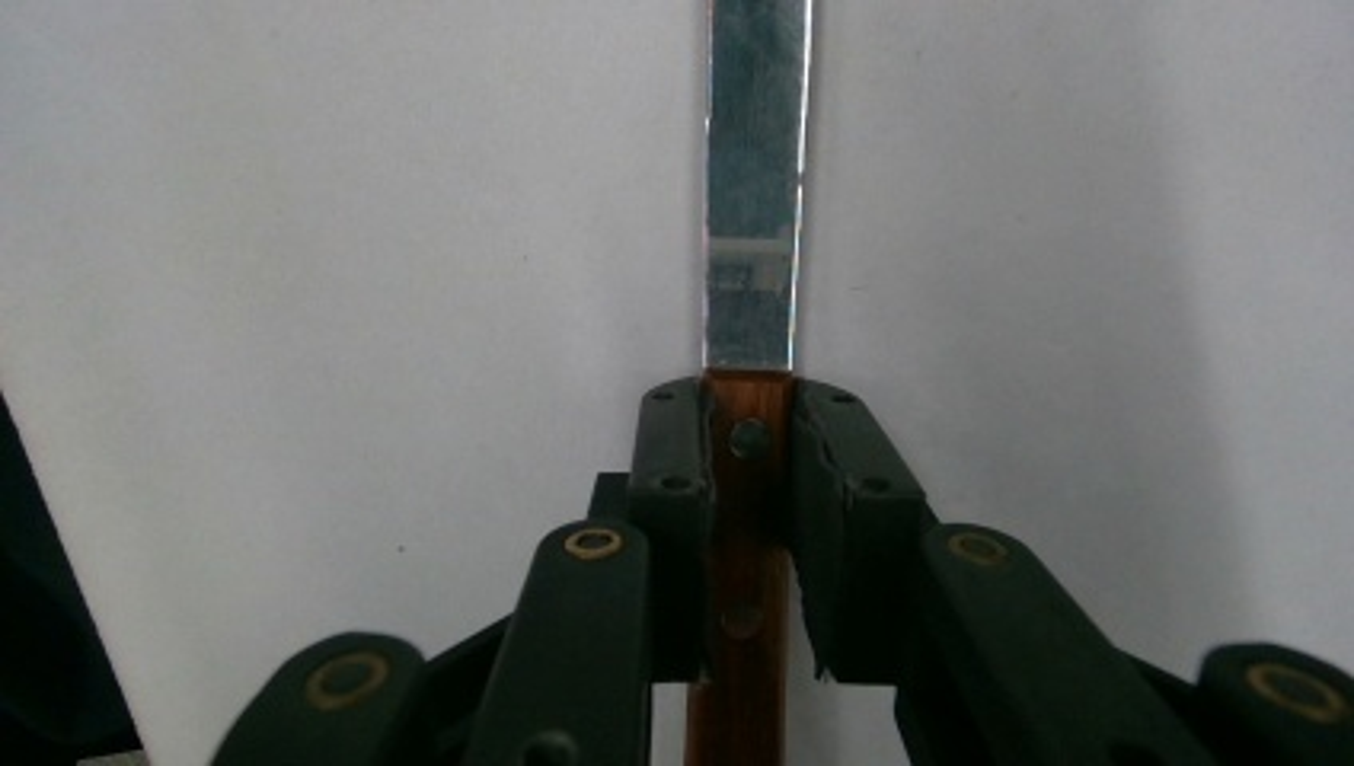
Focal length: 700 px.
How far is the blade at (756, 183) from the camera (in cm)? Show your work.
Real span: about 1.1 cm
Opposite edges: (708, 182), (801, 185)
Span in the image = sqrt((801 - 708)^2 + (185 - 182)^2) = 93 px
Depth = focal length * real span / span in the image = 700 * 1.1 / 93 = 8.3 cm
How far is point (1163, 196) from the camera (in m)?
0.100
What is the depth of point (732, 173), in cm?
8.5
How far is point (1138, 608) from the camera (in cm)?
10.6
